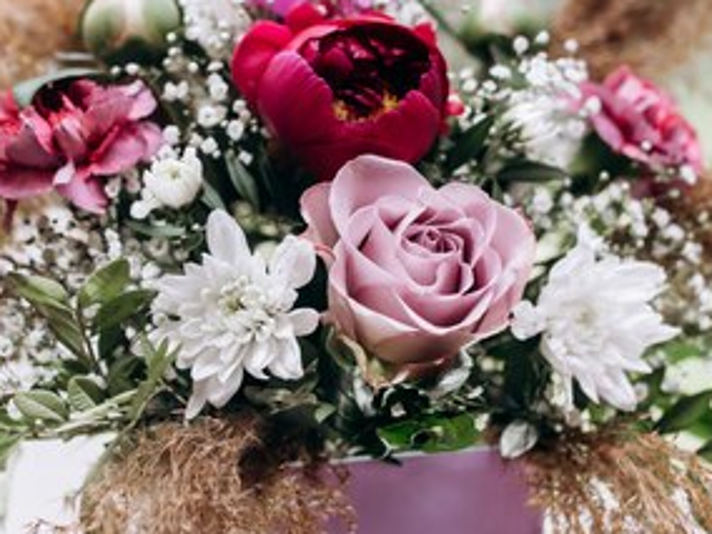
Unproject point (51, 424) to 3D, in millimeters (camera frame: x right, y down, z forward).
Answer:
(-132, 68, 669)

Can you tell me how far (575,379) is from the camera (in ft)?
2.34

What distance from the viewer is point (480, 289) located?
645mm

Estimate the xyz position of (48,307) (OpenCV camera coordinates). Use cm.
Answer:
(-13, 2, 68)

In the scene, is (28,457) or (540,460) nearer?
(540,460)

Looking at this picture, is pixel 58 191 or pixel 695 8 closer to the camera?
pixel 58 191

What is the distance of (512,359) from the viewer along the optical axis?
71cm

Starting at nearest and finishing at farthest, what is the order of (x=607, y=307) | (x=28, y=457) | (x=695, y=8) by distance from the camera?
(x=607, y=307), (x=695, y=8), (x=28, y=457)

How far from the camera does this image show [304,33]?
2.23ft

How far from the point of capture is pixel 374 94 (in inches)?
26.6

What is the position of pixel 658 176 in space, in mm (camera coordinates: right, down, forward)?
(159, -47, 829)

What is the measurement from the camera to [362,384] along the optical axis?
2.27 ft

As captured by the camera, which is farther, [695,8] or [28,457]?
[28,457]

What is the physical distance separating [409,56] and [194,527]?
225mm

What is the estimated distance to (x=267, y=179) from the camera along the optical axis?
719 millimetres

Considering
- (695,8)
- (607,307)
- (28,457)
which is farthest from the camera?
(28,457)

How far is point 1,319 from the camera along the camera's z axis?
0.74 meters

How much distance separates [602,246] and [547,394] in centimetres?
9

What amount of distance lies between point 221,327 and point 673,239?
28 centimetres

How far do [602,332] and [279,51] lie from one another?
19 centimetres

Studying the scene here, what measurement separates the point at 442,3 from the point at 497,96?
16cm

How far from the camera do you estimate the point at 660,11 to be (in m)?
0.93

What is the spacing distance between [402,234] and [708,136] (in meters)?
1.30
